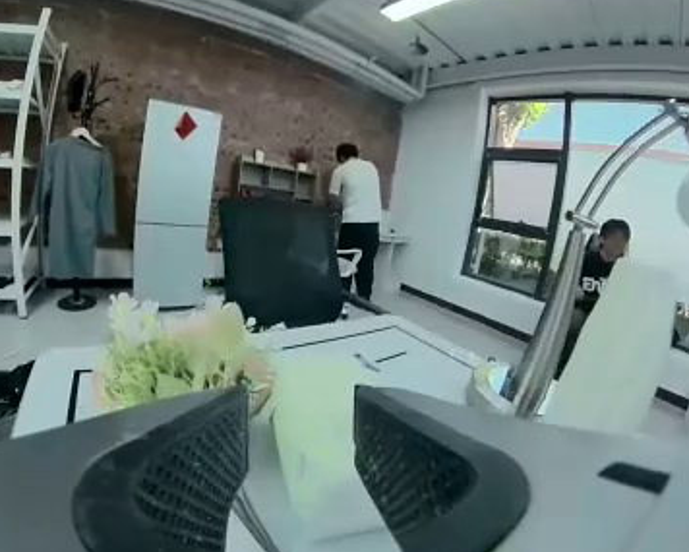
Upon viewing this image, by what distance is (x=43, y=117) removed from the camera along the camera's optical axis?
1.206 metres

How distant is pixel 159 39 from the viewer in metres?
1.651

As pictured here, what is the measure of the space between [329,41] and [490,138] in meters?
2.092

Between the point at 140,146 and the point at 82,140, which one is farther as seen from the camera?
the point at 140,146

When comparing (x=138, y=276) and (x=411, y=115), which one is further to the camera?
(x=411, y=115)

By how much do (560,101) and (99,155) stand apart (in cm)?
411.9

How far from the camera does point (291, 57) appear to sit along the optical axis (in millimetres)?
2436

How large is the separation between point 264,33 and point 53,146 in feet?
6.539

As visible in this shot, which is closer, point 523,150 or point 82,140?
point 82,140

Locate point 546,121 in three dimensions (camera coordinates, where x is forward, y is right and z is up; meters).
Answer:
(2.578, 2.189, 1.551)

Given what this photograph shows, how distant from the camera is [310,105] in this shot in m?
2.745

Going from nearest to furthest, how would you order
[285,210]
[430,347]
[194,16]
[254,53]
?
[430,347] < [285,210] < [194,16] < [254,53]

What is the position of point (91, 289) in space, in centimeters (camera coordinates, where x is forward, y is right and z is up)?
(189.7, -205.9, -16.8)

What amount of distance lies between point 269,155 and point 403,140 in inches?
77.50

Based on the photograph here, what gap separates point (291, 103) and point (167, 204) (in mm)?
1708

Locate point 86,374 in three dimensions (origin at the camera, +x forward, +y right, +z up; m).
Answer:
(0.239, -0.271, -0.116)

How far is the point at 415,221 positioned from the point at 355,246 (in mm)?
1375

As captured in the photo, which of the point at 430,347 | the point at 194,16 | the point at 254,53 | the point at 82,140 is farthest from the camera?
the point at 254,53

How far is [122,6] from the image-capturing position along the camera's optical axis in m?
1.349

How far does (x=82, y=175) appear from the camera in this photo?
52.11 inches

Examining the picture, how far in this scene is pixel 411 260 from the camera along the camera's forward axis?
148.32 inches

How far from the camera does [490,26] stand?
2004mm

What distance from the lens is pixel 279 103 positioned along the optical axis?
2.527m
